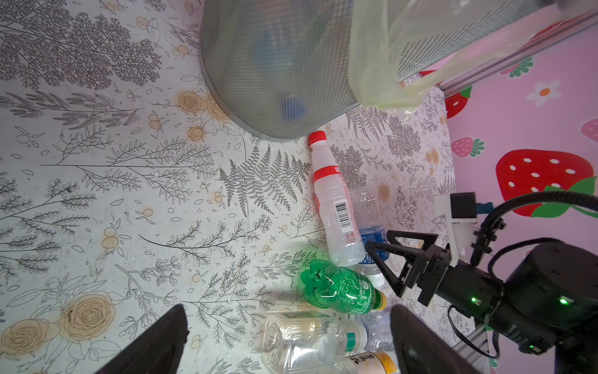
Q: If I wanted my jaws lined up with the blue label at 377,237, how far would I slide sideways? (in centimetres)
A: right: 14.6 cm
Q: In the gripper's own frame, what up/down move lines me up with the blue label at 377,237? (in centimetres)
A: down: 12.2 cm
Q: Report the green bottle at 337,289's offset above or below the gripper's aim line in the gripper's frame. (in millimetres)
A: down: 150 mm
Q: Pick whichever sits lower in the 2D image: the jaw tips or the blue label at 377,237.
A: the jaw tips
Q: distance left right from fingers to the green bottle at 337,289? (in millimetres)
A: right: 68 mm
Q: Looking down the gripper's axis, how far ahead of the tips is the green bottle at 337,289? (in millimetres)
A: 145 mm
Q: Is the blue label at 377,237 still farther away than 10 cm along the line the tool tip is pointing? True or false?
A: true
